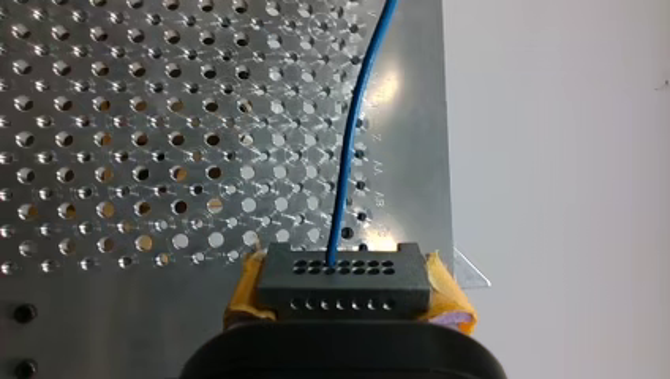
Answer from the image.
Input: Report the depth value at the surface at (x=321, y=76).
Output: The depth is 11.8 in.
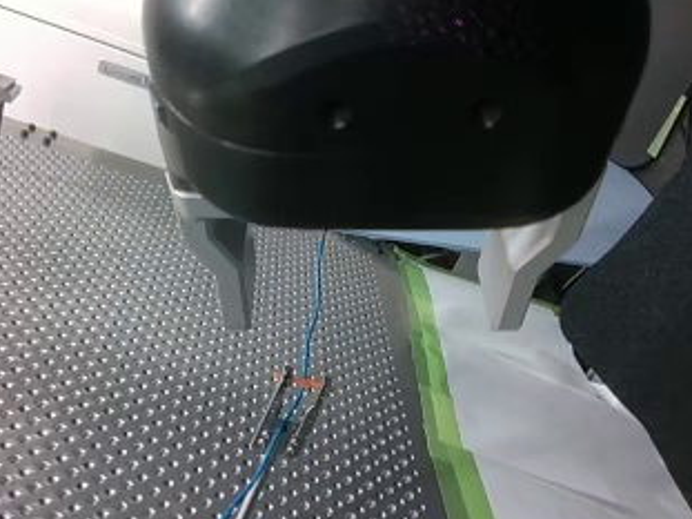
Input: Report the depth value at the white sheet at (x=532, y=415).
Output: The depth is 32.2 in.
